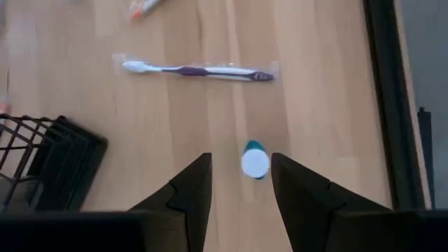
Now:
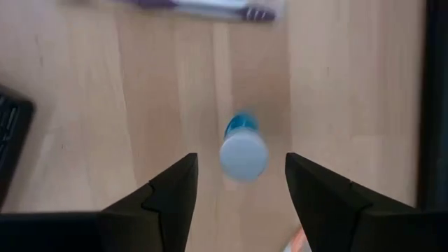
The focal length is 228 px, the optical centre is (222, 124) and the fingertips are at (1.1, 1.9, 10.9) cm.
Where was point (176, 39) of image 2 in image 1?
[207, 95]
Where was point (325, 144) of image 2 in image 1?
[317, 164]
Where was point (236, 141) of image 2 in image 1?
[249, 156]
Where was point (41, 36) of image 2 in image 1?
[117, 96]
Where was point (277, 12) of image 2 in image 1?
[274, 75]
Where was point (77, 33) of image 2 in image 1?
[140, 92]
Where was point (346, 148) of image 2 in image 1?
[333, 166]
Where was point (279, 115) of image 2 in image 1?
[282, 145]
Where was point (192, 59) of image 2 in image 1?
[218, 107]
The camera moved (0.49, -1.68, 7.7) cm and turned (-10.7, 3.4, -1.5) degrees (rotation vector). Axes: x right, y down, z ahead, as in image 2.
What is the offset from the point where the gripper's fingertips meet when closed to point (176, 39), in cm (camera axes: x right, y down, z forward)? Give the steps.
Same point in image 1: (207, 95)
Lens distortion: small
With the camera's turn undone = (207, 95) rotated by (10.7, -3.4, 1.5) degrees = (194, 49)
Disparity in x = 194 - 176 = 18 px
Pixels from centre = 194 - 222 = -28 px
Depth = (focal length * move right - pixels from centre * move ahead) / disparity = (228 * 0.49 - (-28) * 7.7) / 18 = (111.72 - (-215.6)) / 18 = 327.32 / 18 = 18.2 cm
Right of the camera = (x - centre x) * depth / focal length = (176 - 222) * 18.2 / 228 = -3.7 cm
Down from the camera = (y - centre y) * depth / focal length = (39 - 124) * 18.2 / 228 = -6.8 cm
Offset = (right, down, depth) - fingertips = (-3.7, -6.8, 18.2) - (1.1, 1.9, 10.9) = (-4.8, -8.7, 7.3) cm
Would the fingertips close on that exact spot? no
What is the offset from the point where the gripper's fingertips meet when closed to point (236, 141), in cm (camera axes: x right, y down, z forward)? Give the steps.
Same point in image 1: (249, 156)
Lens distortion: small
With the camera's turn undone = (249, 156) rotated by (10.7, -3.4, 1.5) degrees = (235, 114)
Disparity in y = 114 - 141 = -27 px
Pixels from centre = 114 - 124 = -10 px
Depth = (focal length * move down - pixels from centre * move ahead) / disparity = (228 * (-1.68) - (-10) * 7.7) / (-27) = (-383.04 - (-77)) / (-27) = -306.04 / (-27) = 11.3 cm
Right of the camera = (x - centre x) * depth / focal length = (236 - 222) * 11.3 / 228 = 0.7 cm
Down from the camera = (y - centre y) * depth / focal length = (141 - 124) * 11.3 / 228 = 0.8 cm
Offset = (right, down, depth) - fingertips = (0.7, 0.8, 11.3) - (1.1, 1.9, 10.9) = (-0.4, -1.1, 0.4) cm
Would the fingertips close on that exact spot? maybe
